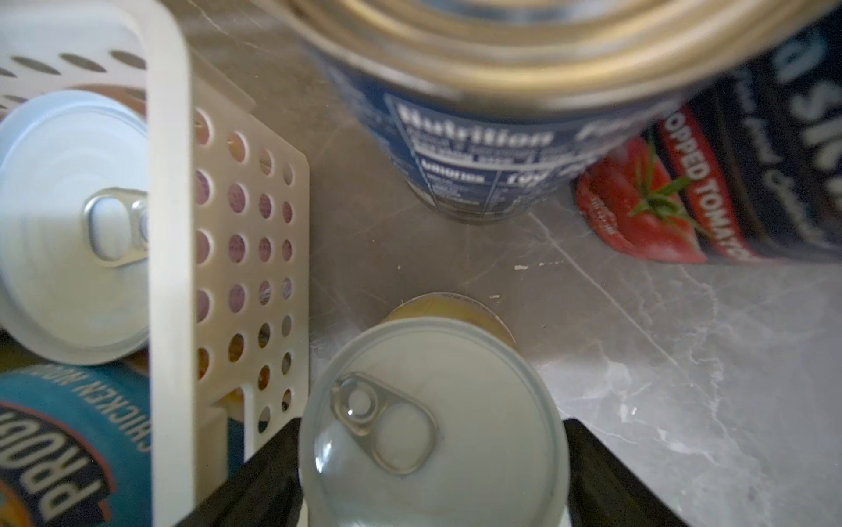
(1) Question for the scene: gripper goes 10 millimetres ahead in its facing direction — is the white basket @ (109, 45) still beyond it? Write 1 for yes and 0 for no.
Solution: 1
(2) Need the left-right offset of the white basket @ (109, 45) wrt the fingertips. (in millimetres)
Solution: Left by 81 millimetres.
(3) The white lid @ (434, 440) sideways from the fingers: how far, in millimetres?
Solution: Right by 1 millimetre.
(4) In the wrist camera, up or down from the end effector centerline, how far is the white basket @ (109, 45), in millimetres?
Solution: Up by 101 millimetres.
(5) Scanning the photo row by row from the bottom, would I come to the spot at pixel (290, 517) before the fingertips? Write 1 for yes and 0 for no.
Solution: 1.
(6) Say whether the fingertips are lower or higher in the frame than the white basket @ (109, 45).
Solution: The fingertips are lower in the frame.
